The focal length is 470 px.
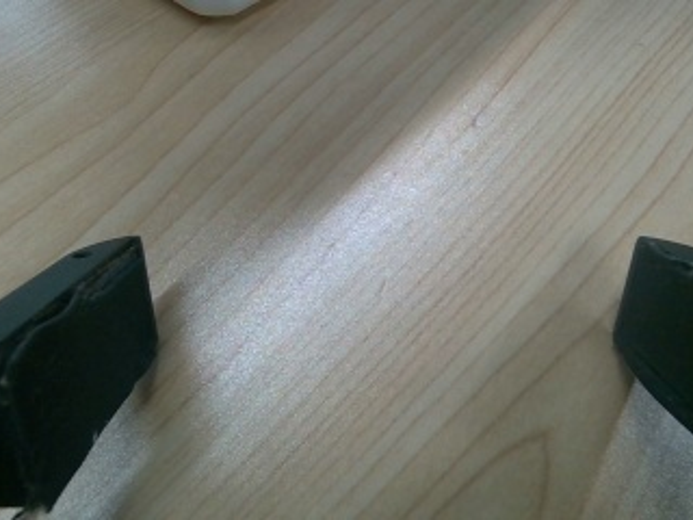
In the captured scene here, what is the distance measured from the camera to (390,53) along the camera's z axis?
0.426 feet

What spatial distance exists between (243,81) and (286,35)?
0.78 inches

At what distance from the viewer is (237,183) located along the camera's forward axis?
11.4 centimetres

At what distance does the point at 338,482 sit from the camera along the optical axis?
8.9 cm

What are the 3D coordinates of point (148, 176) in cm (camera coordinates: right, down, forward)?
(-4.8, -2.0, 11.4)

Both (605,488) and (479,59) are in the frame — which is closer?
(605,488)

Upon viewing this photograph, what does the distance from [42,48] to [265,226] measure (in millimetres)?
84

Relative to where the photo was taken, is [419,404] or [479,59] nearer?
[419,404]

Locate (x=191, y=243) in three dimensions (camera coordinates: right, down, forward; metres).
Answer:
(-0.035, -0.004, 0.107)

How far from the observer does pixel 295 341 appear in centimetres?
9.9

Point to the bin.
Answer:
(215,5)

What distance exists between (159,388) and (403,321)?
5.2cm

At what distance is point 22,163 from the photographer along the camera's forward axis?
11.5cm

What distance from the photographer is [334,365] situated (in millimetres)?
97

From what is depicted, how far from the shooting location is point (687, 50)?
0.427 ft

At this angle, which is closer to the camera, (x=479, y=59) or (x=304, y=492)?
(x=304, y=492)

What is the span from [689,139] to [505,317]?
7.2 centimetres

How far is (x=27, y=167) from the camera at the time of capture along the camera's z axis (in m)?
0.115
